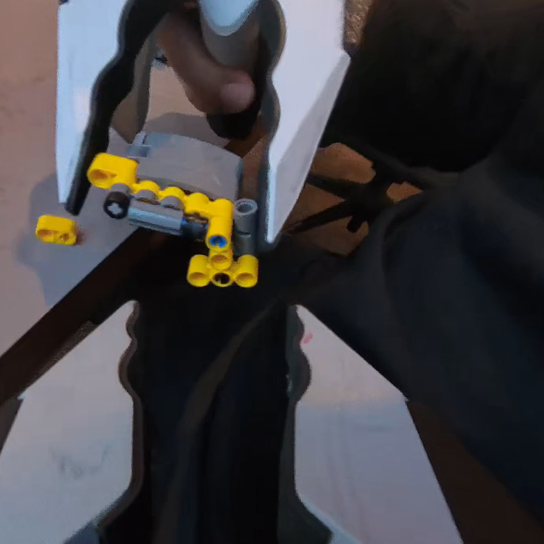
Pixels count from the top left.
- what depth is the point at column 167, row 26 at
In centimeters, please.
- 20.7 cm
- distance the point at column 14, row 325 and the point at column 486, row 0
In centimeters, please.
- 116.6 cm
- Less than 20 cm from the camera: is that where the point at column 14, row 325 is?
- yes
